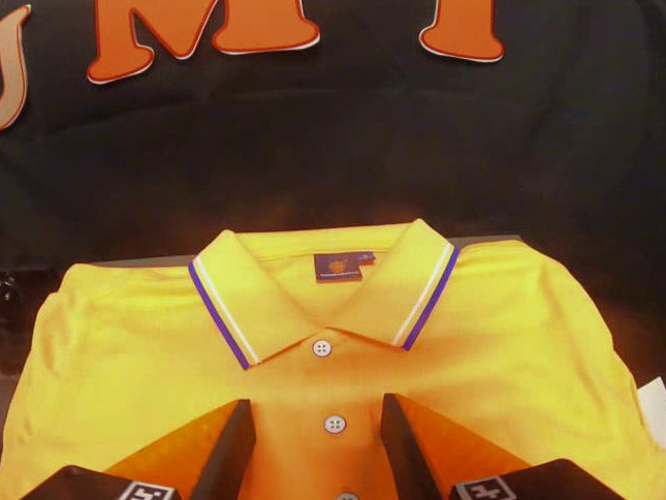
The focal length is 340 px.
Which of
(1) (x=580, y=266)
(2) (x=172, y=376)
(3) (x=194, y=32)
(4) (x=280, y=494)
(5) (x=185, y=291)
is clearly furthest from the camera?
(1) (x=580, y=266)

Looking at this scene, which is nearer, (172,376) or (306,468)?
(306,468)

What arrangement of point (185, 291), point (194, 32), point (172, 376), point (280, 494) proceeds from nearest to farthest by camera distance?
point (280, 494) → point (172, 376) → point (185, 291) → point (194, 32)

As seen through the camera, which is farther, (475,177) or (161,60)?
(475,177)

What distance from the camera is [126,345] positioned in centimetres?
18.7

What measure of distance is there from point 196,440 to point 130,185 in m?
0.624

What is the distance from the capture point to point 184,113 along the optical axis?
0.493m

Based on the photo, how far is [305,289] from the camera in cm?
21.5

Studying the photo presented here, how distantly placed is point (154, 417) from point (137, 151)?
55.5cm

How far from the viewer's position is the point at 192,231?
66.0 centimetres

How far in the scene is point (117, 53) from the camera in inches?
15.06

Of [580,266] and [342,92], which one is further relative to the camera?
[580,266]

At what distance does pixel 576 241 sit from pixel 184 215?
39.07 inches

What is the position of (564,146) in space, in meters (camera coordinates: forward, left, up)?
(0.592, -0.514, 0.276)

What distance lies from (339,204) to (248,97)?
0.287 meters

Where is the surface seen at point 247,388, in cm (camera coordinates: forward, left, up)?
(16.4, 4.6, -8.6)

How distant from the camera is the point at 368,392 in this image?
0.161 meters

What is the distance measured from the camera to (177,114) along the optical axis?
492 mm

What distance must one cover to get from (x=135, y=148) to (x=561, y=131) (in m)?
0.854

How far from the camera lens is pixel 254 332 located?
0.615 feet

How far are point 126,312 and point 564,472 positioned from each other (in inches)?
10.47

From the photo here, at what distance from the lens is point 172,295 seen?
0.219m

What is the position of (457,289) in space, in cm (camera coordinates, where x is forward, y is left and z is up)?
(21.0, -8.2, -2.9)
